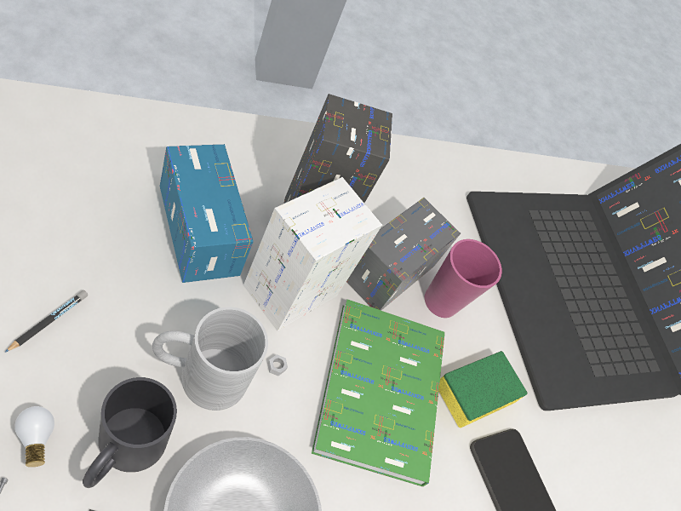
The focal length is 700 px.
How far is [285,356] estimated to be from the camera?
2.601ft

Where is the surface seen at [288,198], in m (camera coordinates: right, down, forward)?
(-0.066, -0.071, 0.874)

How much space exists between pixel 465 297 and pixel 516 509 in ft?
0.80

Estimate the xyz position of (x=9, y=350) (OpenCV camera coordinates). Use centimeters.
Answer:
(-33.1, 9.5, 69.6)

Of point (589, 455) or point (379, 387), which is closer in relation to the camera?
point (379, 387)

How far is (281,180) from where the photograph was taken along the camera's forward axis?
3.042 ft

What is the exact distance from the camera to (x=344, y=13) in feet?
8.84

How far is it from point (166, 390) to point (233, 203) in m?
0.23

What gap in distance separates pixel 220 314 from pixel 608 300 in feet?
1.89

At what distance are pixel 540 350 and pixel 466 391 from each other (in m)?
0.15

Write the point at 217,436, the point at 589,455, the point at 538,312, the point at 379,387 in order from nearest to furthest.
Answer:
the point at 217,436 → the point at 379,387 → the point at 589,455 → the point at 538,312

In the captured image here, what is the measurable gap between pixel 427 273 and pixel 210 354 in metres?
0.32

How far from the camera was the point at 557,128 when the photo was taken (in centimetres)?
273.0

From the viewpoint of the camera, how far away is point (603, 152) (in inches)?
107.89

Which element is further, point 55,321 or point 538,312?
point 538,312

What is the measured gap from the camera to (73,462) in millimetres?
664

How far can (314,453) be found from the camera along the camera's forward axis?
74.2 cm

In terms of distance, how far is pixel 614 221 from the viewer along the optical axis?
41.49 inches

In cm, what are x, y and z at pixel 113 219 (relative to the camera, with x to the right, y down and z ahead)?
(-26.7, -4.3, 81.7)

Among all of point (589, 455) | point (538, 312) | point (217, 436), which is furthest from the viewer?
point (538, 312)

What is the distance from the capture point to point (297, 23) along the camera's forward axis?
2161mm

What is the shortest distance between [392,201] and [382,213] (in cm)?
2.9
